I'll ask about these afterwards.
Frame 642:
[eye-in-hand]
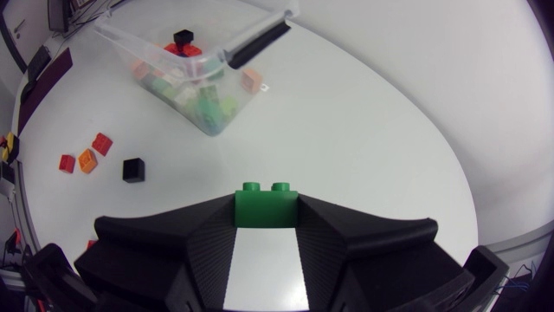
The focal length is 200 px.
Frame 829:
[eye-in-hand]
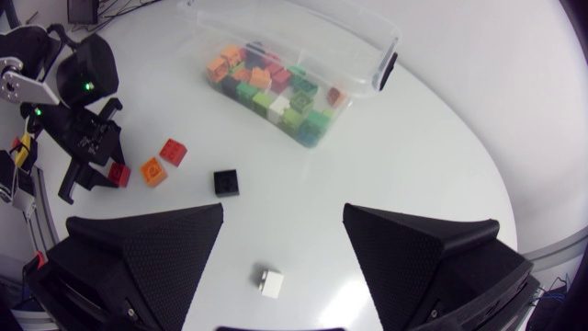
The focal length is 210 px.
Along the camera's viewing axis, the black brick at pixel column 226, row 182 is 27cm out.
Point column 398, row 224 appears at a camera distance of 7cm.
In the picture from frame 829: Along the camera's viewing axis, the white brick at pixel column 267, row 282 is 21cm out.
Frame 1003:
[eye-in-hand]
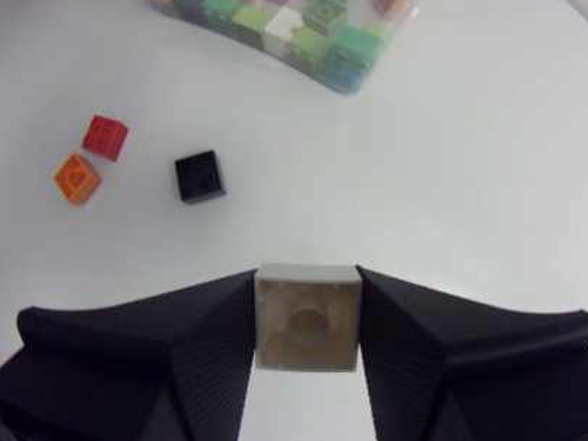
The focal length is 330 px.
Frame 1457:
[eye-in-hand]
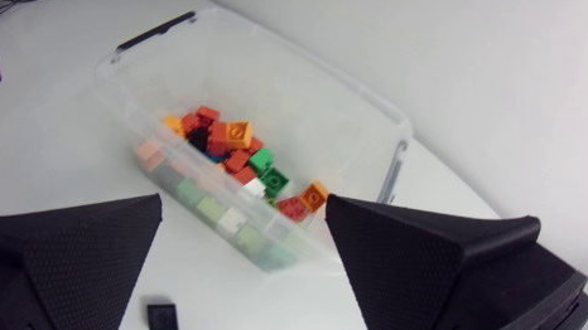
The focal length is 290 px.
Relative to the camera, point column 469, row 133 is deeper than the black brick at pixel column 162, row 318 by 25cm.
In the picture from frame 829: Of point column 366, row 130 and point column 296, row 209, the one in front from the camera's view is point column 296, row 209.
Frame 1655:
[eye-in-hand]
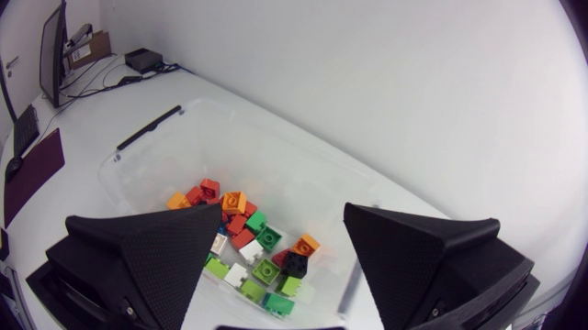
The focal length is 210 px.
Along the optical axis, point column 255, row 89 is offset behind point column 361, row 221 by 51cm.
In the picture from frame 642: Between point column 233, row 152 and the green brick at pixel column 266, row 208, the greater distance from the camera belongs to point column 233, row 152.
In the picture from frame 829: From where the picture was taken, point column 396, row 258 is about 6cm away.
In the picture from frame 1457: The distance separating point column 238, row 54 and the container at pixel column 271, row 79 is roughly 5cm.
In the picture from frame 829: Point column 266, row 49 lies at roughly 18cm from the camera.
